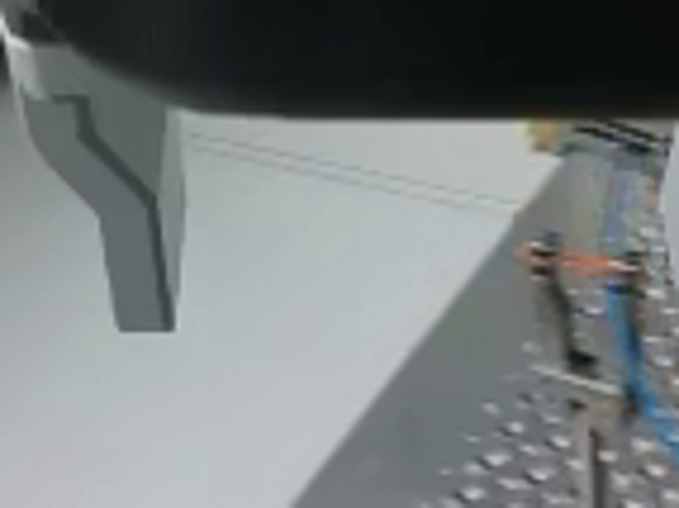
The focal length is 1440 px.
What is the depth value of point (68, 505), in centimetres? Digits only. 158
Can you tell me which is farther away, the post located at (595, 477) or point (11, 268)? point (11, 268)
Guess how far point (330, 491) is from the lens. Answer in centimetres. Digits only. 58
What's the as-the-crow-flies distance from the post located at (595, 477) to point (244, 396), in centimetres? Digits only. 122
